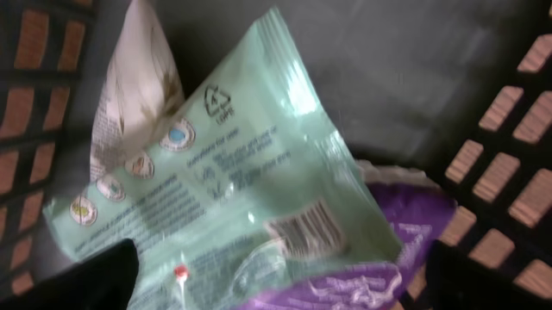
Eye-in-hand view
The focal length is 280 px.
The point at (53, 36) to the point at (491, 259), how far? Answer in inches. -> 9.6 in
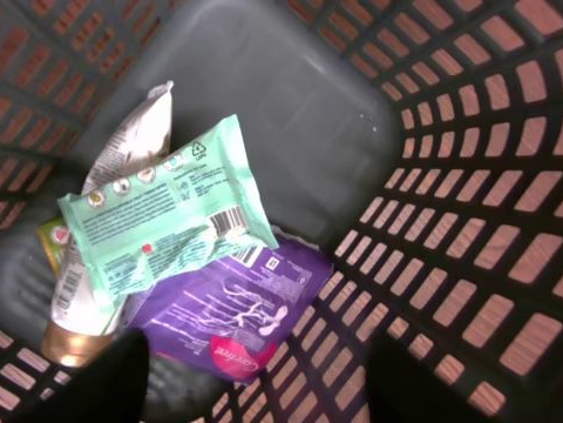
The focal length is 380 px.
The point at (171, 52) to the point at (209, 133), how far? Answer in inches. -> 5.0 in
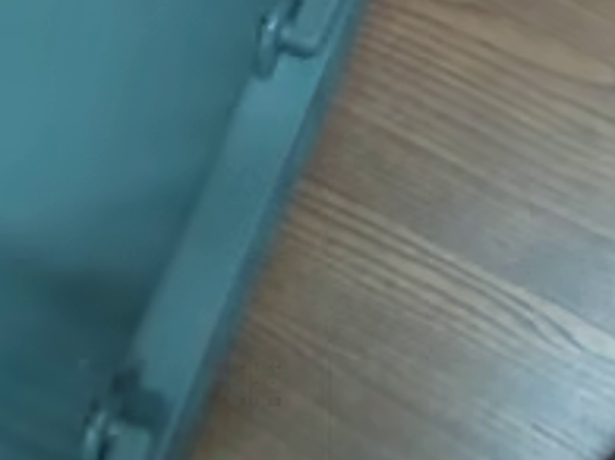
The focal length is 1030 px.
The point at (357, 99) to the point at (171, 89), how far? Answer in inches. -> 3.6 in
